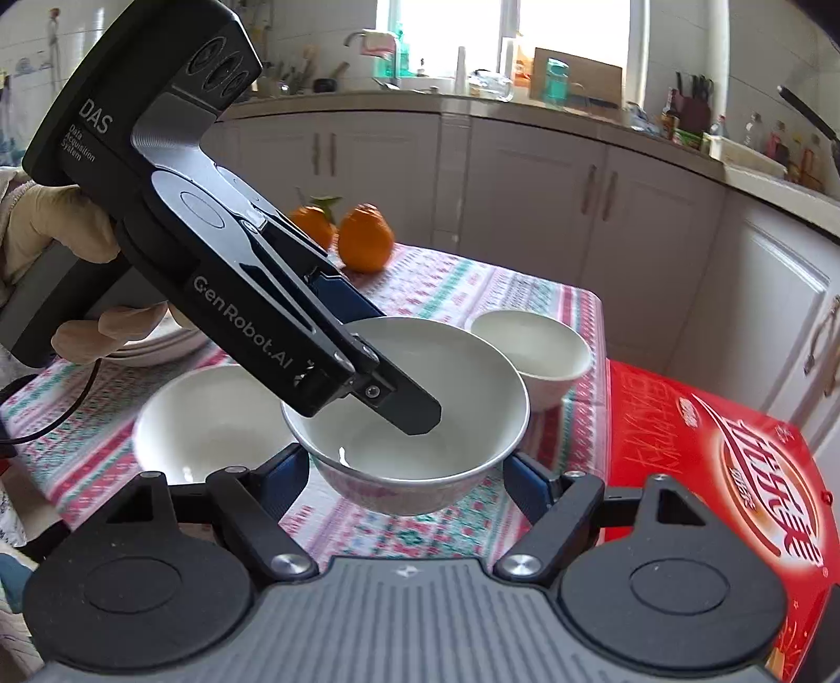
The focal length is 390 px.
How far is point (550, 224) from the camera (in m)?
1.023
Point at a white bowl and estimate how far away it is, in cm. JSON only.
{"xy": [549, 354], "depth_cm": 35.3}
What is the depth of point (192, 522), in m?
0.080
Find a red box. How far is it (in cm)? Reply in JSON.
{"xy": [727, 435], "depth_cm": 31.7}
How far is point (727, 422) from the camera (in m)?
0.335
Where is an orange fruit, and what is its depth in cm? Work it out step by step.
Pixel: (366, 238)
Edges: (337, 238), (394, 238)
Size in pixels = 394 − 337 = 57 px
Actual size ≈ 7.7 cm
Distance = focal length × actual size / size in pixels = 390 × 7.7 / 57 = 52.7 cm
